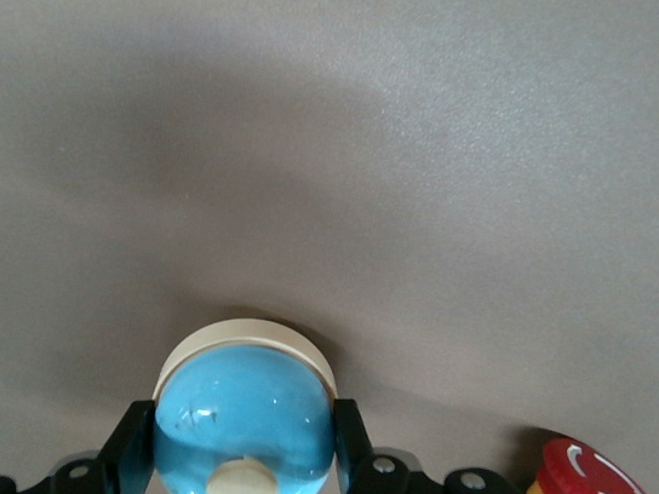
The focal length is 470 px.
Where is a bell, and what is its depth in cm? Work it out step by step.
Pixel: (244, 424)
Endpoints: (154, 424), (332, 424)
Span in pixels = 332 − 154 = 178 px
Actual span ≈ 5.2 cm
Depth = focal length × actual span / span in pixels = 470 × 5.2 / 178 = 13.7 cm
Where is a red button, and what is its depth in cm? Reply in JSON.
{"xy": [590, 489], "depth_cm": 14.8}
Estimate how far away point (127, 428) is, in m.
0.14
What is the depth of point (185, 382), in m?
0.14
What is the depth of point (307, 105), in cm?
14.3
